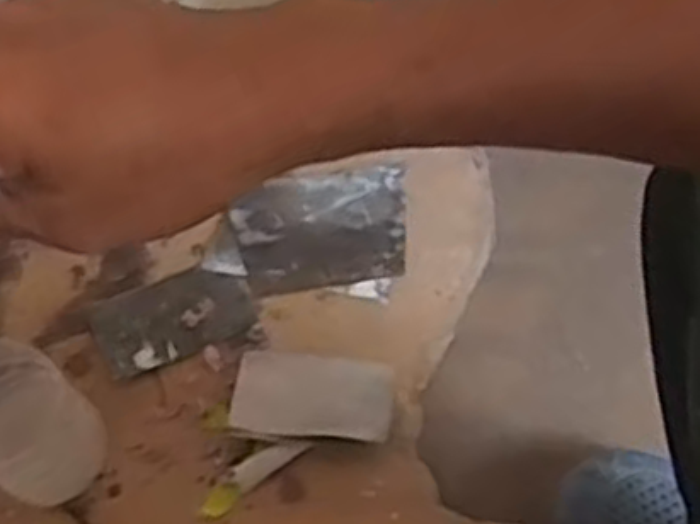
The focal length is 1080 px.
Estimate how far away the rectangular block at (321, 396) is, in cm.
76.9
